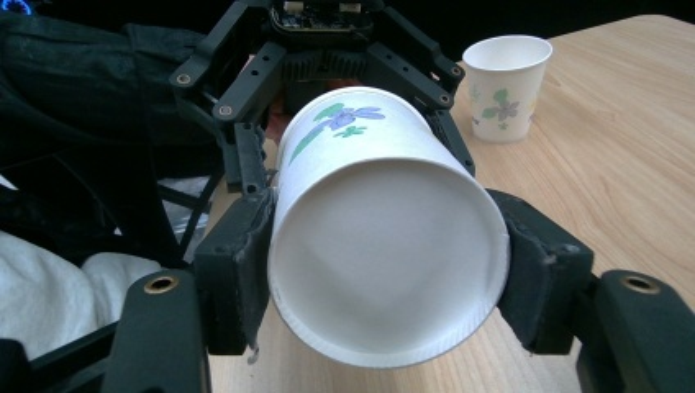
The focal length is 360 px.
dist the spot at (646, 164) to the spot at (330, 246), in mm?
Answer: 327 mm
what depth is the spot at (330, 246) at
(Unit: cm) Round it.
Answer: 7 cm
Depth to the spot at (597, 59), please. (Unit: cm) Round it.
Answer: 42 cm
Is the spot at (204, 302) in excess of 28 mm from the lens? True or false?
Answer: true
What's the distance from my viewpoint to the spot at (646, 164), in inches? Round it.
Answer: 11 in
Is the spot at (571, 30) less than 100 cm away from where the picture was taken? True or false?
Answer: true
